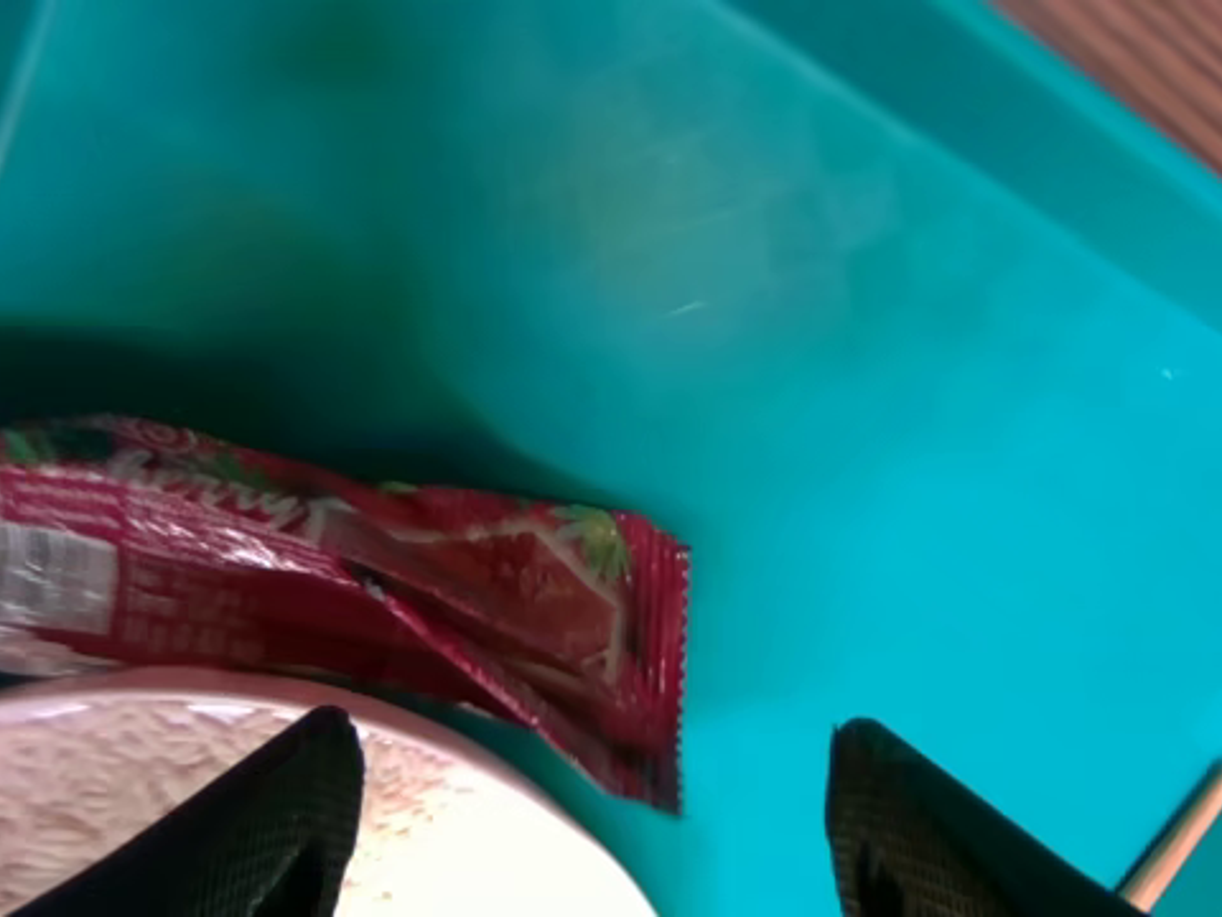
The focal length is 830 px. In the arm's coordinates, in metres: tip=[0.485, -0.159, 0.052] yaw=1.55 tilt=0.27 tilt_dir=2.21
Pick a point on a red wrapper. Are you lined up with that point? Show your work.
Red wrapper: at (49, 548)
Spot straight below the gripper: (539, 602)
Offset right in the picture ≈ -0.073 m
Offset up in the picture ≈ 0.010 m
Picture right, in the arm's axes = (cos(yaw), sin(yaw)) = (cos(1.55), sin(1.55)) = (0.021, 1.000)
Picture up, in the arm's axes = (-sin(yaw), cos(yaw)) = (-1.000, 0.021)
Move = offset right * picture right + offset up * picture up = -0.073 * (0.021, 1.000) + 0.010 * (-1.000, 0.021) = (-0.012, -0.073) m
New position = tip + move = (0.485, -0.159) + (-0.012, -0.073) = (0.473, -0.232) m
Length of the move = sqrt((-0.012)^2 + (-0.073)^2) = 0.074 m
Lined up (within 0.02 m)? 0.074 >= 0.02, so no
